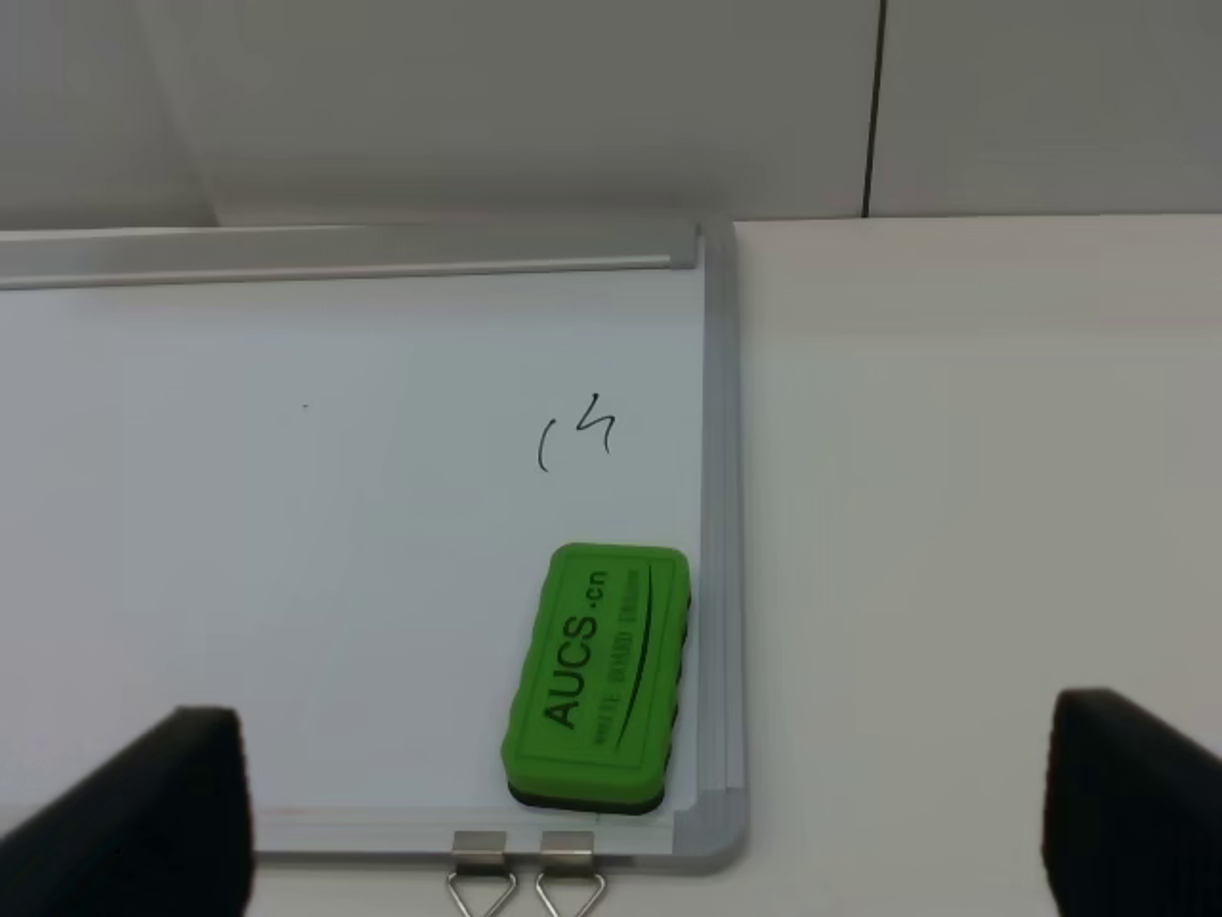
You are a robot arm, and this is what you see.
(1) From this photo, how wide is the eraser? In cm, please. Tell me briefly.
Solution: My estimate is 5.7 cm.
